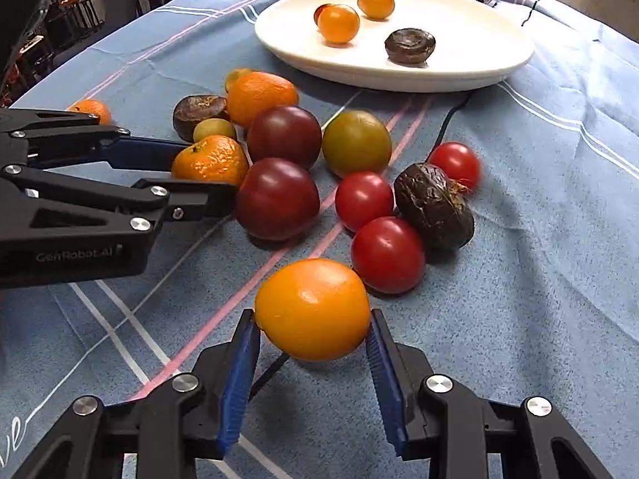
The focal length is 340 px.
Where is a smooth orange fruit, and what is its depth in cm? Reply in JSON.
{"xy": [312, 308], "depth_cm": 10.2}
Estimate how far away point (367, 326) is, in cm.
11.1
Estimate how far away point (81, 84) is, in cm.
31.8
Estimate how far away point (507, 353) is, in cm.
12.3
